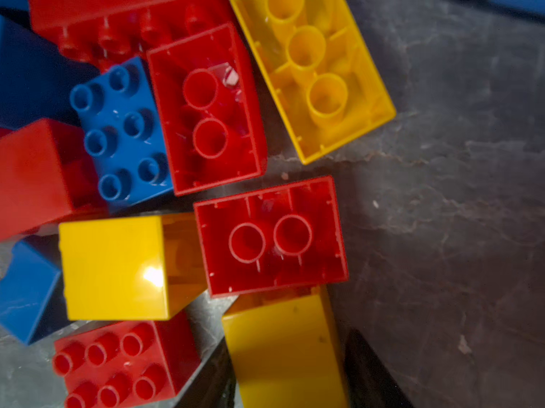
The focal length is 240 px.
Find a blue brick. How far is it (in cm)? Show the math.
Pixel: (112, 102)
Edges: (85, 147), (160, 123)
Size in the image = sqrt((160 - 85)^2 + (147 - 123)^2) = 79 px
True size: about 2.9 cm
Distance = focal length * true size / size in the image = 240 * 2.9 / 79 = 8.8 cm
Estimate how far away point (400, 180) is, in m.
0.096
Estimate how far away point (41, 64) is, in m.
0.084
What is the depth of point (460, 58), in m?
0.091
